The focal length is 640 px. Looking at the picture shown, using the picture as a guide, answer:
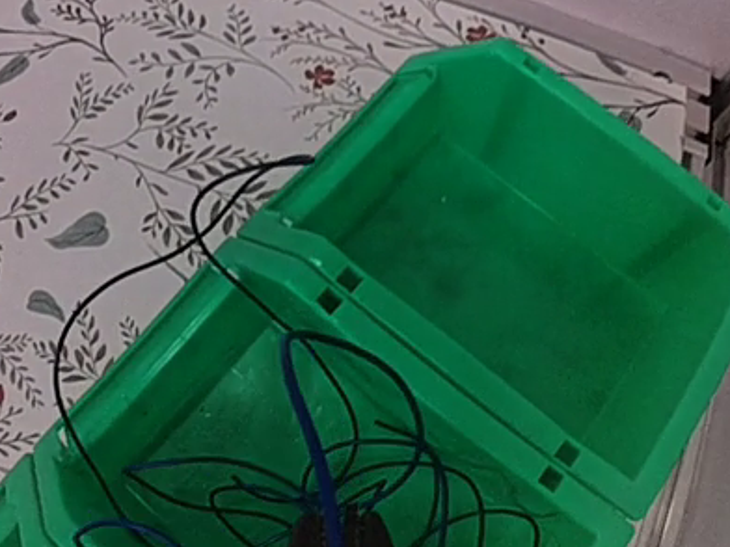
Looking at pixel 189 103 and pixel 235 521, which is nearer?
pixel 235 521

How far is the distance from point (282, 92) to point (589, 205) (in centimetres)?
16.0

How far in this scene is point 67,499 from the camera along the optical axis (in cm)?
18.5

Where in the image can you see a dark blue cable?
(308, 432)

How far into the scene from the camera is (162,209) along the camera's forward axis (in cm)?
28.8

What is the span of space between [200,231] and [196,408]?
0.267ft

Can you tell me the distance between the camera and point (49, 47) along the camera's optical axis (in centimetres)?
31.3

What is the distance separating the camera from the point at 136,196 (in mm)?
289

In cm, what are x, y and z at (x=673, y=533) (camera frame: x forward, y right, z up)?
(28.6, 15.9, -13.7)

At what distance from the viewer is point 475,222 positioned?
0.292 metres

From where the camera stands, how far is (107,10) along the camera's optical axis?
0.322m

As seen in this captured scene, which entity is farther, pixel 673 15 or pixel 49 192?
pixel 673 15

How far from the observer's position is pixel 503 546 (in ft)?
0.793

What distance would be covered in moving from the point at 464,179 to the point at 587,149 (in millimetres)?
72

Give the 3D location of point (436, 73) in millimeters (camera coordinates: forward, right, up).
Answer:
(264, 32, 86)

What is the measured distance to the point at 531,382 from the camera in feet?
0.884

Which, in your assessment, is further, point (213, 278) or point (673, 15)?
point (673, 15)

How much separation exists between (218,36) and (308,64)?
2.09 inches
